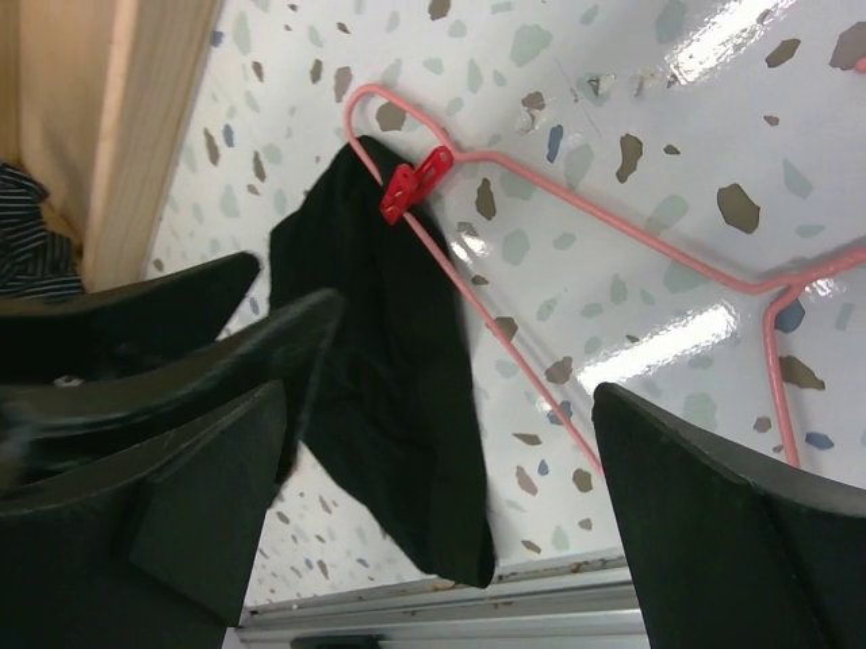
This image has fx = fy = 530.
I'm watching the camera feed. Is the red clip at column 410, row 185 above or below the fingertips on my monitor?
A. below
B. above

B. above

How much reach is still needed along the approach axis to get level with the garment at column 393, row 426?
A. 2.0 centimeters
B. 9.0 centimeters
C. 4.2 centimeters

B. 9.0 centimeters

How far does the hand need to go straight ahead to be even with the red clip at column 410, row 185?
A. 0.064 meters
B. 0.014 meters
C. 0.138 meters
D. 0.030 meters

C. 0.138 meters

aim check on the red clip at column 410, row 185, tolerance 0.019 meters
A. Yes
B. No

B. No

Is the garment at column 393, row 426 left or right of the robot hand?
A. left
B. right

A. left

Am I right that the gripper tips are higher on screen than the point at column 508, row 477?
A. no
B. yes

B. yes

